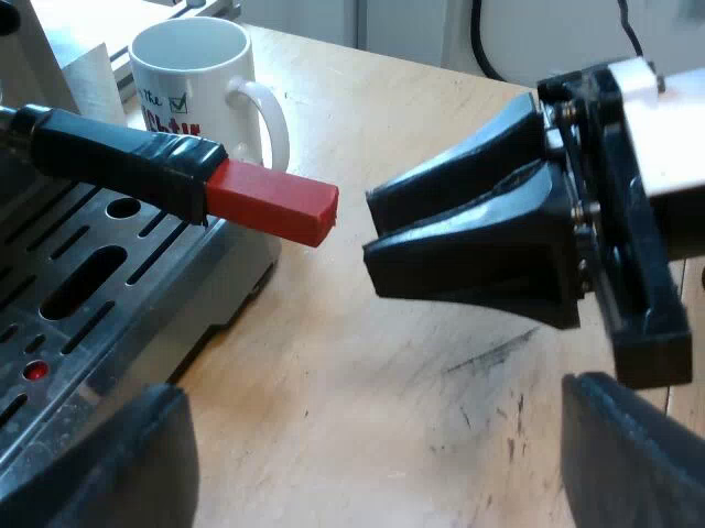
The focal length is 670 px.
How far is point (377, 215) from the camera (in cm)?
26.6
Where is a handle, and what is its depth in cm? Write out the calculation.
Location: (122, 153)
Edge pixels: (154, 205), (178, 135)
Span in the image = √((178 - 154)² + (205 - 135)²) = 74 px
True span ≈ 2.8 cm
Depth = focal length × true span / span in the image = 670 × 2.8 / 74 = 25.4 cm
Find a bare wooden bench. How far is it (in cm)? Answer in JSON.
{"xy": [386, 375], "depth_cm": 37.6}
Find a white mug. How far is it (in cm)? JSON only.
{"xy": [194, 77], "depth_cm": 42.4}
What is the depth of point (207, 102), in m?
0.440
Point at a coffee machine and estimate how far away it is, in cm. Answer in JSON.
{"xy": [237, 264], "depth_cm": 38.0}
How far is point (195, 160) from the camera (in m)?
0.243
